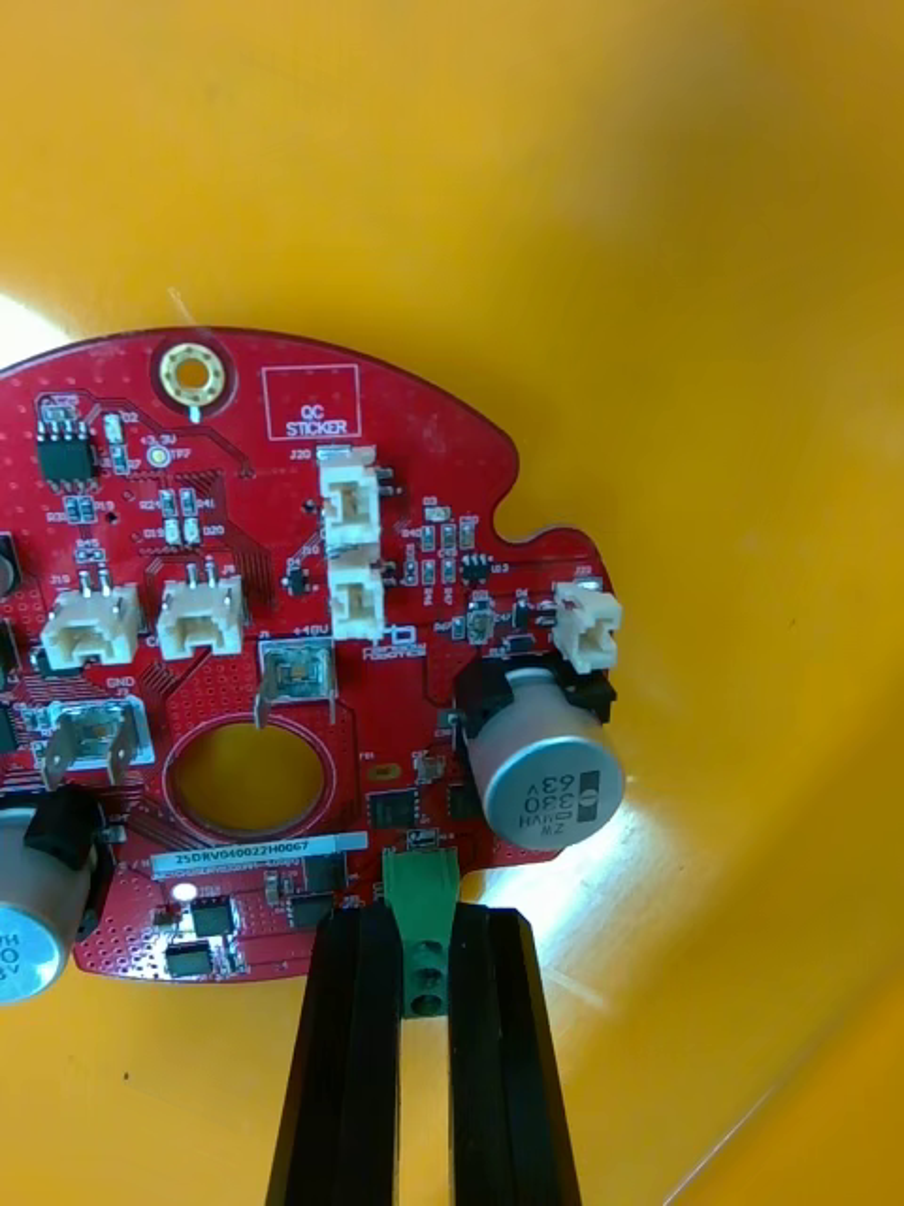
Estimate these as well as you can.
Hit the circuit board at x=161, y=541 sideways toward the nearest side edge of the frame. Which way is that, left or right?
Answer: left
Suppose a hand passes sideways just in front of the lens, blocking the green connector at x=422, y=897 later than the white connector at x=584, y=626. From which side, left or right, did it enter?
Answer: right
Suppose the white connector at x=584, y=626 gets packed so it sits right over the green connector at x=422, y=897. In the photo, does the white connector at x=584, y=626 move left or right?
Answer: left
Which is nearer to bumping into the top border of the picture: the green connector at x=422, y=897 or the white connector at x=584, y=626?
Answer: the white connector
